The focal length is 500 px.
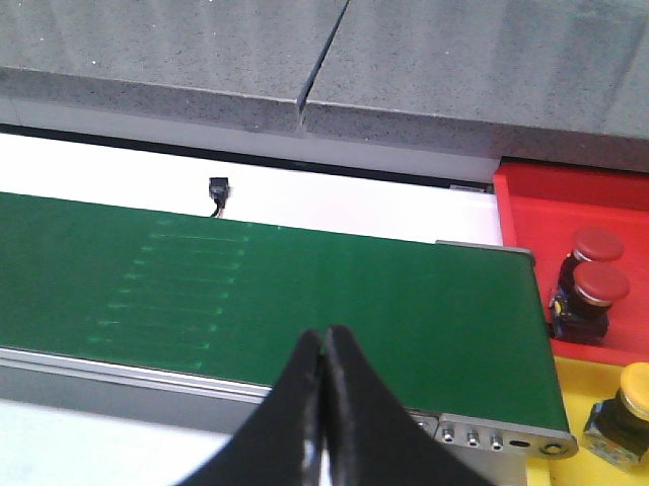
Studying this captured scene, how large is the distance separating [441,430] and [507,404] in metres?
0.04

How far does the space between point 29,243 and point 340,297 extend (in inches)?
9.82

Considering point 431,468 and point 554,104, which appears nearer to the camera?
point 431,468

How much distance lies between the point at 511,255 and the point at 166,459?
29.6cm

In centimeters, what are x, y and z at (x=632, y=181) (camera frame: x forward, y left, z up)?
(52.7, -32.5, 5.2)

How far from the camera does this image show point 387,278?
378mm

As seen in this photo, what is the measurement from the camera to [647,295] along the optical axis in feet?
1.50

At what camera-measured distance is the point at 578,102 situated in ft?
1.76

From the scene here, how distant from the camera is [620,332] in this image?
426 millimetres

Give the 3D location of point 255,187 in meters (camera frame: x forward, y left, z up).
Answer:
(0.567, 0.075, 0.049)

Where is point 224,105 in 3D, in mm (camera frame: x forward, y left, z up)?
(543, 105, 136)

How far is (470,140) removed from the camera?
52.2cm

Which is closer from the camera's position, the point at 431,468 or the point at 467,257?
the point at 431,468

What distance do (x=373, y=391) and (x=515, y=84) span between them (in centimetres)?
55.7

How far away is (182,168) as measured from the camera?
0.59 metres

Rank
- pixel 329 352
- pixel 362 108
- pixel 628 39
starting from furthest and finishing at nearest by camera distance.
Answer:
pixel 628 39 > pixel 362 108 > pixel 329 352

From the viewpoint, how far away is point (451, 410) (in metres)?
0.30

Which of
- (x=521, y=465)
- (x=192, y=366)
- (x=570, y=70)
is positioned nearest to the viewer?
(x=192, y=366)

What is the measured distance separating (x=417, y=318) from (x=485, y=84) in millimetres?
331

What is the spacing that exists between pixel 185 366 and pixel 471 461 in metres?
0.21

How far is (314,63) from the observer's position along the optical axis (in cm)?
59.1

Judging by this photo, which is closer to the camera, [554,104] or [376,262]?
[376,262]

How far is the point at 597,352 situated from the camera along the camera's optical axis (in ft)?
1.23
